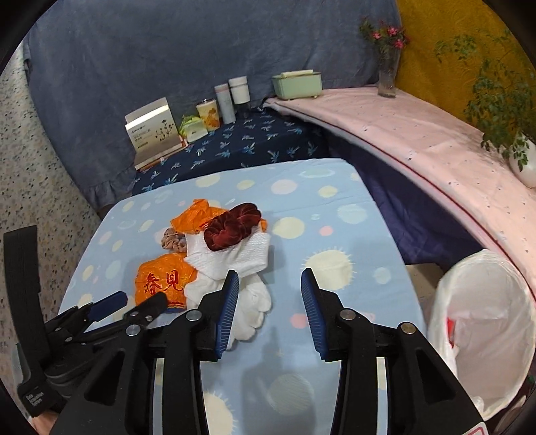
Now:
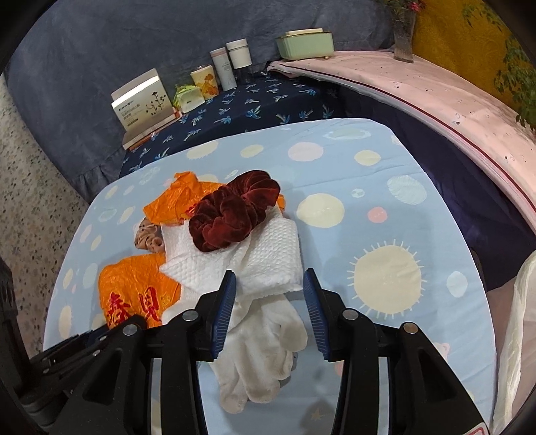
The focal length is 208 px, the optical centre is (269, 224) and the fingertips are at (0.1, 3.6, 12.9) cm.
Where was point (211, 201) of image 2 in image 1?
[218, 220]
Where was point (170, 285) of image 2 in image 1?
[189, 270]
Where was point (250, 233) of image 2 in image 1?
[240, 241]
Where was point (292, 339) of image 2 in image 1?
[263, 305]
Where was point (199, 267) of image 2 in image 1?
[208, 260]
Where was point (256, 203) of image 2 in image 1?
[246, 223]
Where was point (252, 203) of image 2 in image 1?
[243, 223]
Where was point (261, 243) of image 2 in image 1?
[247, 247]
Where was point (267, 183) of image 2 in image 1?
[254, 211]
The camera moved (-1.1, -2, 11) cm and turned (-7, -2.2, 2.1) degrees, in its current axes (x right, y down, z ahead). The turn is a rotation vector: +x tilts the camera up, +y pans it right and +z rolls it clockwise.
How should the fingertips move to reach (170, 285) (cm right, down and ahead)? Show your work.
Match in image 1: (189, 270)
Lens distortion: large, but it has little effect on this depth
With the camera's turn undone = (189, 270) rotated by (7, 2.2, -2.1) degrees = (201, 246)
Shift in y = 246 - 285 = -39 px
Pixels from centre = 246 - 224 = 22 px
Depth = (focal length · move down - pixels from centre · move ahead) / shift = (208 · (-2) - 22 · 11) / (-39) = (-416 - 242) / (-39) = -658 / (-39) = 16.9 cm
Right of the camera ≈ -9.0 cm
Down from the camera ≈ 5.6 cm
Offset = (right, down, depth) - fingertips = (-9.0, 5.6, 16.9) - (0.1, 3.6, 12.9) = (-9.1, 2.0, 4.0) cm
Would closing now pinch that exact spot? no
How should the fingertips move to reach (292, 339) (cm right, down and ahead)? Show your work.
Match in image 1: (263, 305)
Lens distortion: too large to triangulate
Estimated depth ≈ 13.0 cm
Right of the camera ≈ 1.7 cm
Down from the camera ≈ 8.1 cm
Offset = (right, down, depth) - fingertips = (1.7, 8.1, 13.0) - (0.1, 3.6, 12.9) = (1.6, 4.5, 0.1) cm
Would closing now pinch that exact spot? no
